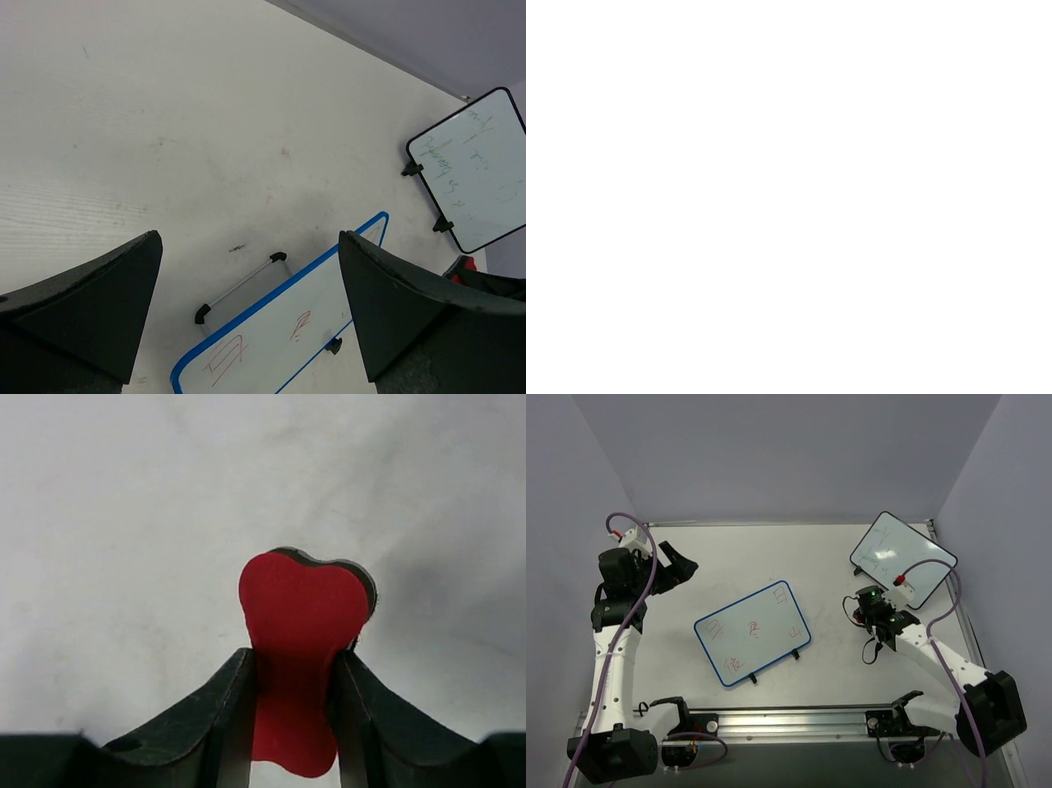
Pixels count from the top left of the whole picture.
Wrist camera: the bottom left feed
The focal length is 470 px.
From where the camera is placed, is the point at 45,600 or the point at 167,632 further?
the point at 45,600

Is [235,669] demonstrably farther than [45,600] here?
No

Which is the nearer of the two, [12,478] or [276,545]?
[276,545]

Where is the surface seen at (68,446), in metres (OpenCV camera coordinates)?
(-0.130, -0.097, 0.320)

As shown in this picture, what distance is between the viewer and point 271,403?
253 mm

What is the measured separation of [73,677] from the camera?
33.0 cm

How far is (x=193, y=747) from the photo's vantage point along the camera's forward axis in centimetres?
7.1

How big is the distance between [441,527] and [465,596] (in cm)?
3.5

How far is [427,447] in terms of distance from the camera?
0.712 ft

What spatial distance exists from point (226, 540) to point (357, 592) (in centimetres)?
15.4

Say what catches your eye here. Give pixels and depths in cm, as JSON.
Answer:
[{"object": "red bone-shaped eraser", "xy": [301, 608], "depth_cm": 13.0}]

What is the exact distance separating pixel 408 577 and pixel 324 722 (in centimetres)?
11.3

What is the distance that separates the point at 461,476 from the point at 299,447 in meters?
0.085

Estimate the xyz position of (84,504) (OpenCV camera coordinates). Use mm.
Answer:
(-118, -58, 317)

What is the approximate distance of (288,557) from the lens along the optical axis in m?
0.129

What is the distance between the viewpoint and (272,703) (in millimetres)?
140

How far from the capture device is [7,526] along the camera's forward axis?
0.352 metres

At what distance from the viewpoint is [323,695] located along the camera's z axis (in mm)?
135
